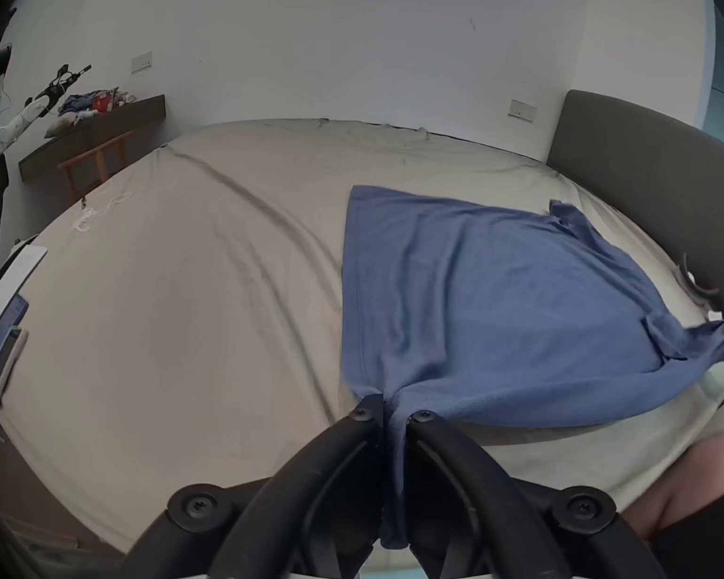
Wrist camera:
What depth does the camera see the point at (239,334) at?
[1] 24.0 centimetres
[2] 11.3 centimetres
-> 1
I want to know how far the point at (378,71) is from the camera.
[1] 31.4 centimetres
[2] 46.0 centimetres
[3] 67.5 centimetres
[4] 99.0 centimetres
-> 4
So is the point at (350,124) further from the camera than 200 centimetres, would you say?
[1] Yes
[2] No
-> 2
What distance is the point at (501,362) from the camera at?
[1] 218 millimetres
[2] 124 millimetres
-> 1
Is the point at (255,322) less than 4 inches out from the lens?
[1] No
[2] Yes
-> 1
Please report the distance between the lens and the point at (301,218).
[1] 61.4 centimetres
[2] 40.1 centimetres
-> 2
